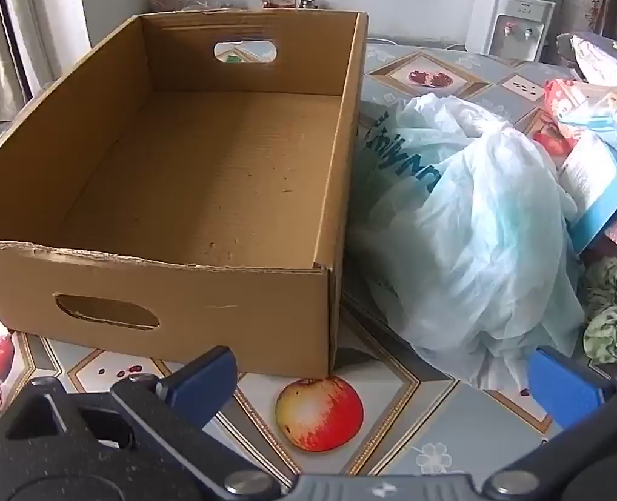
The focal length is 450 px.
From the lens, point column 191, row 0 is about one hundred seventy-four centimetres away.
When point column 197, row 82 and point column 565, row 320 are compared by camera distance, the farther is point column 197, row 82.
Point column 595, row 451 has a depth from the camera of six centimetres.
